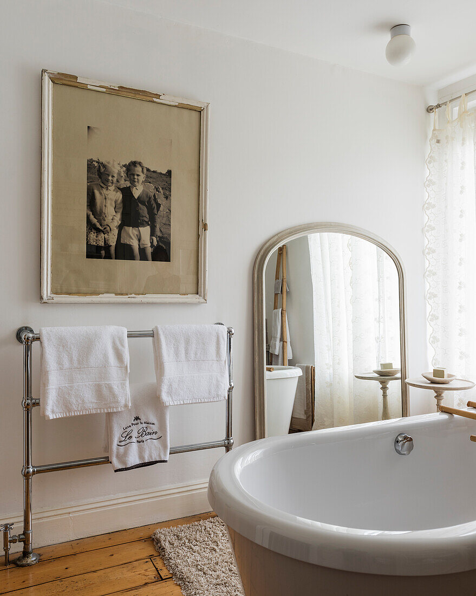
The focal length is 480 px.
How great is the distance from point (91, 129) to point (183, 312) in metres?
0.89

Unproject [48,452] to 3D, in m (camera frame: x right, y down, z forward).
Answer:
(-0.78, 0.63, 1.98)

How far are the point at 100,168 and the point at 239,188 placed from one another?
673 millimetres

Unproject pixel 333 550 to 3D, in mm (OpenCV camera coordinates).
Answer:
(197, 520, 994)

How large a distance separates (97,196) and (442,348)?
212 cm

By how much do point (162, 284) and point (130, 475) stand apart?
86cm

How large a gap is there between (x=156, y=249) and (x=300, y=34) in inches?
50.6

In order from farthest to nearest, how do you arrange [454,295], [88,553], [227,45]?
[454,295], [227,45], [88,553]

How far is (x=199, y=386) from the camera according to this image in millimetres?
2066

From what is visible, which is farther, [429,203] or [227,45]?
[429,203]

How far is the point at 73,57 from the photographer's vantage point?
2033mm

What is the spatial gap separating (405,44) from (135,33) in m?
1.22

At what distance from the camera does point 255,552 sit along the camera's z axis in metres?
1.13

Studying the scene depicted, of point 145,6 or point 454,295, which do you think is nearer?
point 145,6

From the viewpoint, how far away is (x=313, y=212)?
2598 mm

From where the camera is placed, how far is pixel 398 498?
1912 millimetres

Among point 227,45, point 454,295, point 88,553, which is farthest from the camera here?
point 454,295

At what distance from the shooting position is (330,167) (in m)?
2.65

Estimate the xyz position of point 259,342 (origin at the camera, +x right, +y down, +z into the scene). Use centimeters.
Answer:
(10, 22, 238)

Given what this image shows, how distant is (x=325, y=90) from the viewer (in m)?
2.65

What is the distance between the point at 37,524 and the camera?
6.35 feet

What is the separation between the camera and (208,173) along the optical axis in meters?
2.29

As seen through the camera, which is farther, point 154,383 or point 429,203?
point 429,203
